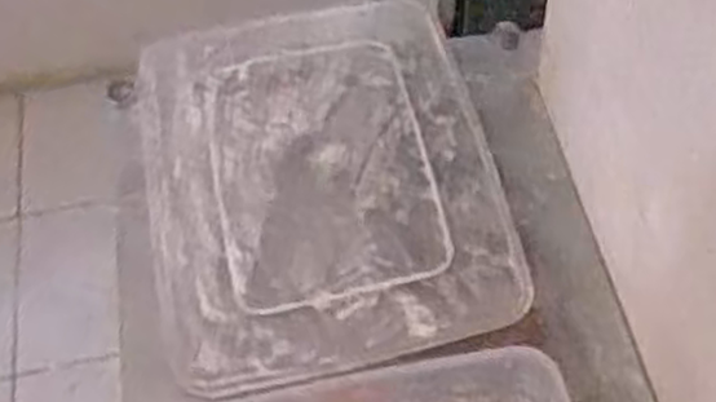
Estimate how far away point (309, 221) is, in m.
0.830
